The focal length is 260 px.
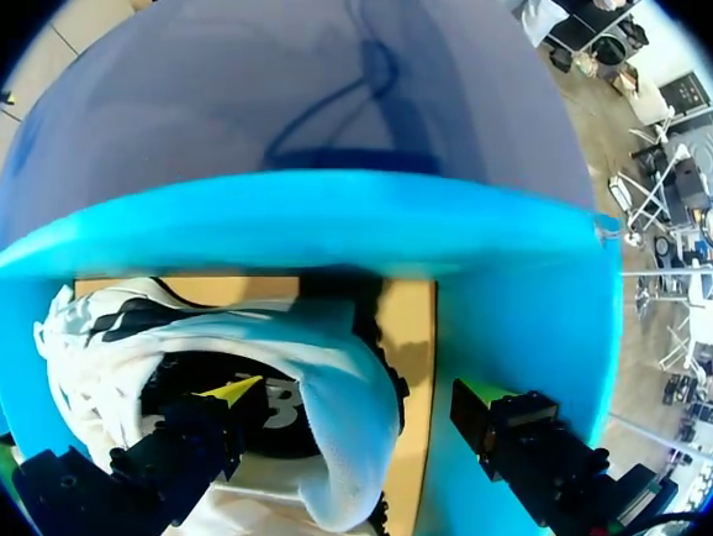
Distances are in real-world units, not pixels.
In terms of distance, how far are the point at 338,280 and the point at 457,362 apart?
0.09 m

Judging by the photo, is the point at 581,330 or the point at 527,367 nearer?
the point at 581,330

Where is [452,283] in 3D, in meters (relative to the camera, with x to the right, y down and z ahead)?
(0.058, 0.009, 0.152)

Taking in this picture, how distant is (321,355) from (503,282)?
0.259 feet

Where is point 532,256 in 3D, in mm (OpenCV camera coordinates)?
(54, -4, 67)

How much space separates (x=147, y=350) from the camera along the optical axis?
0.07 m

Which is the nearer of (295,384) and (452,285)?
(295,384)

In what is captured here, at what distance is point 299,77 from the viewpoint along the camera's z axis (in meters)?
0.19

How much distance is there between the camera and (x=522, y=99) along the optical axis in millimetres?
209

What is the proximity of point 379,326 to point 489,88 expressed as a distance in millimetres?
269

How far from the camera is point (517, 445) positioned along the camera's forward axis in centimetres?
4.7

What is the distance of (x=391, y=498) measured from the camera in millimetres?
161

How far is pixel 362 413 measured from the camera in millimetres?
66

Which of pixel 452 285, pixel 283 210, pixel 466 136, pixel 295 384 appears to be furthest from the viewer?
pixel 466 136

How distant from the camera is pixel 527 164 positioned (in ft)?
0.66

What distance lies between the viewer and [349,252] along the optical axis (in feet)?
0.25

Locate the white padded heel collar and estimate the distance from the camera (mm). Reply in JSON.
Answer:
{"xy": [327, 352], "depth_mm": 85}

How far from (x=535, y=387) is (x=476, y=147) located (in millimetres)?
200
